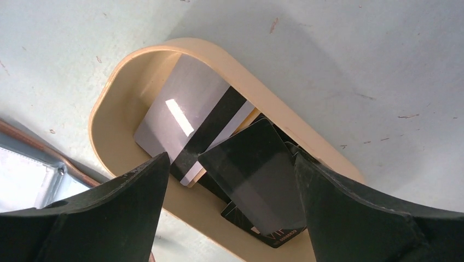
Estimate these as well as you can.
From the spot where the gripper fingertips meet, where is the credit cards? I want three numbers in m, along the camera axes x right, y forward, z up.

(-0.009, 0.001, 0.011)

